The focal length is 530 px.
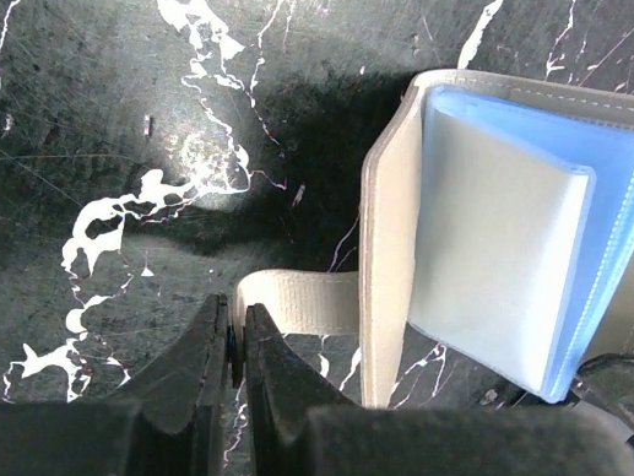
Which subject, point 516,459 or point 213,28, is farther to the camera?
point 213,28

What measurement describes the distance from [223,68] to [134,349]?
0.101 meters

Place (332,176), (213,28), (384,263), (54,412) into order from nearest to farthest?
1. (54,412)
2. (213,28)
3. (384,263)
4. (332,176)

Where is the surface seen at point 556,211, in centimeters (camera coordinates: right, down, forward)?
(6.6, -0.7, 15.8)

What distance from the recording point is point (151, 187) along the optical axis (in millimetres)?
153

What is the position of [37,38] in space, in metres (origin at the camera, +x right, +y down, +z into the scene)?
(-0.067, -0.048, 0.120)

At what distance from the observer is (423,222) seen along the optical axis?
0.180 m

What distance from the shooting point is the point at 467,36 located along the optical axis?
0.590 ft

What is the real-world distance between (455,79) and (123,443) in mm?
173

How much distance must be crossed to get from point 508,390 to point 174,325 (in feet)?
0.709

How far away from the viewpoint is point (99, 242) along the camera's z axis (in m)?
0.154

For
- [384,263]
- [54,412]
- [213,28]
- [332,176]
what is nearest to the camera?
[54,412]

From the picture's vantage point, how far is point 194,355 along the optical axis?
9.7cm

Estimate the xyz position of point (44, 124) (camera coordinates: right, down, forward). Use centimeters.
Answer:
(-7.1, -3.0, 13.0)

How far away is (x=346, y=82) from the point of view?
0.549 ft

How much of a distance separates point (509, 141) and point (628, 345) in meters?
0.086

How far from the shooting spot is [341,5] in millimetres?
154

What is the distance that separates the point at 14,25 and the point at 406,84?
117 mm

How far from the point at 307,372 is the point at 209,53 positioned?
0.093m

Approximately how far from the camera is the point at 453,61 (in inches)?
7.17

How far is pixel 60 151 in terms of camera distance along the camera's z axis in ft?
0.446

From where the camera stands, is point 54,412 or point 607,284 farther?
point 607,284

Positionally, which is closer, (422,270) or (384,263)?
(384,263)
